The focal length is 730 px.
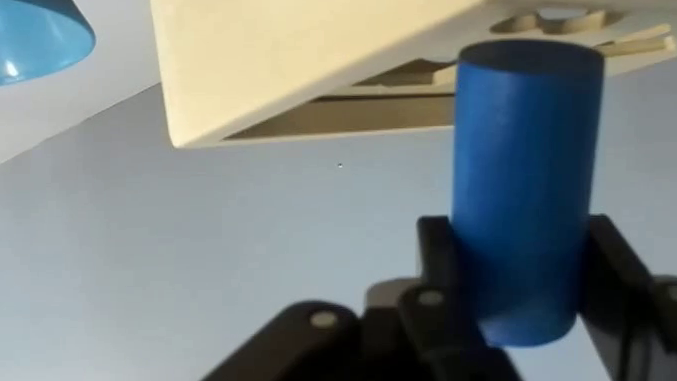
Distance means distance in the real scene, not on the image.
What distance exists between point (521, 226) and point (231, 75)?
76 mm

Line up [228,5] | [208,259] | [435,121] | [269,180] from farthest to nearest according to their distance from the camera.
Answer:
[208,259] → [269,180] → [435,121] → [228,5]

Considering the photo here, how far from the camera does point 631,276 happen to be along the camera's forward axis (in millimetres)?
134

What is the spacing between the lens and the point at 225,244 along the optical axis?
69.4 cm

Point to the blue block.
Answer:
(527, 150)

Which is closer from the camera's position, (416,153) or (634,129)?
(634,129)

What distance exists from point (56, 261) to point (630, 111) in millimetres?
807

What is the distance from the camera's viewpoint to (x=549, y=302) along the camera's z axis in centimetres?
14.8

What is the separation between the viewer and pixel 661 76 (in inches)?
14.83

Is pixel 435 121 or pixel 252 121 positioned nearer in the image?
pixel 252 121

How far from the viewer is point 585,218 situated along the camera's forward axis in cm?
14.7

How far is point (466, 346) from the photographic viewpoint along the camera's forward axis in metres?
0.11

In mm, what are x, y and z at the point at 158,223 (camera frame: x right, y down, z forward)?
(-187, 34, 782)

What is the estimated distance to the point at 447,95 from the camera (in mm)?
258

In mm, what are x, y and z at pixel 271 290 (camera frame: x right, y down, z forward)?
(-58, 87, 648)

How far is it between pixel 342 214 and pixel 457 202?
0.42 meters

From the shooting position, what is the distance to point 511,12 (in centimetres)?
10.8

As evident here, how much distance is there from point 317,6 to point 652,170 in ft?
0.99
